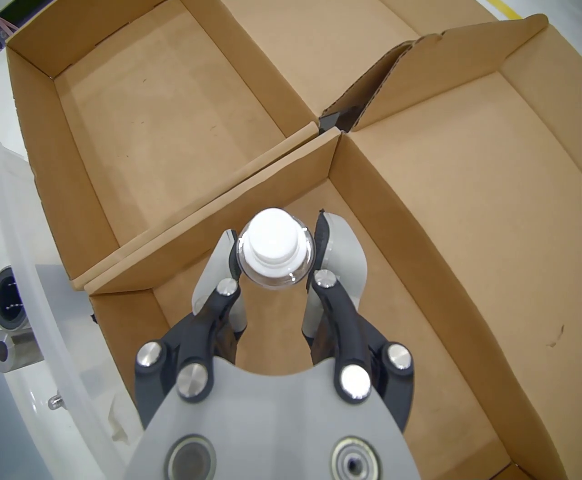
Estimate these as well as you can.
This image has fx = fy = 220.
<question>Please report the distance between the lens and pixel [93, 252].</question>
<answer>Roughly 0.181 m.</answer>
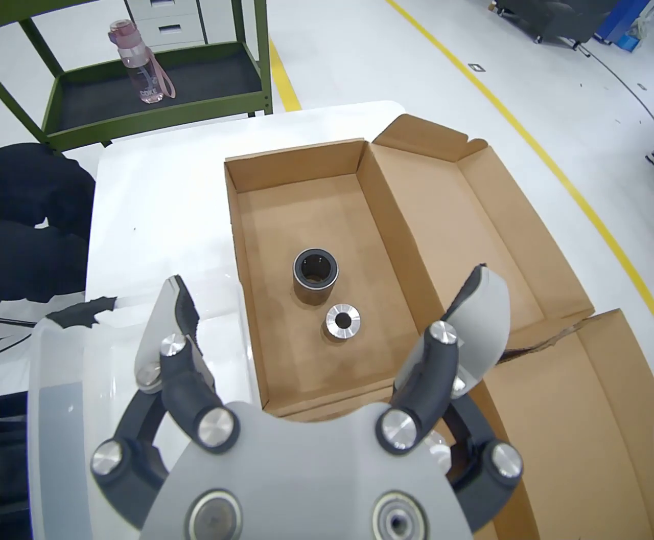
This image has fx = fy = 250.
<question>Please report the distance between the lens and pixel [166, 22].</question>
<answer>Roughly 1.214 m.</answer>
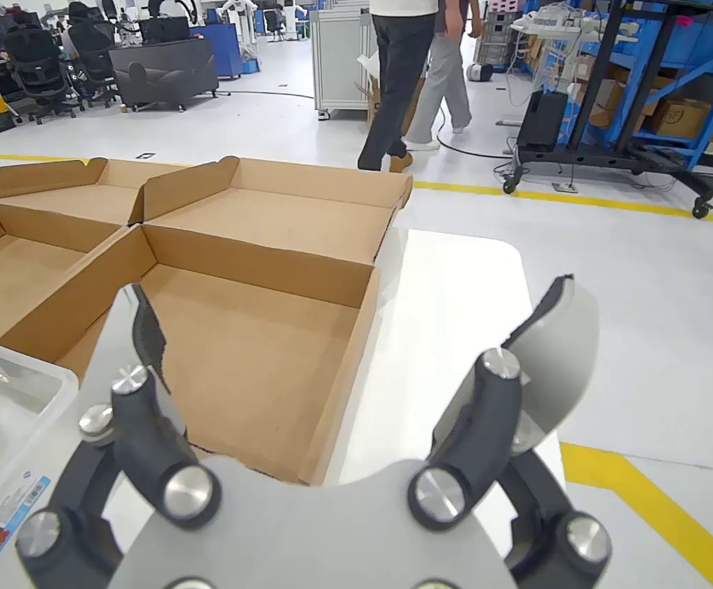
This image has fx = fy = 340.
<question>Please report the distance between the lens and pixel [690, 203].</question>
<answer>Roughly 1.711 m.</answer>
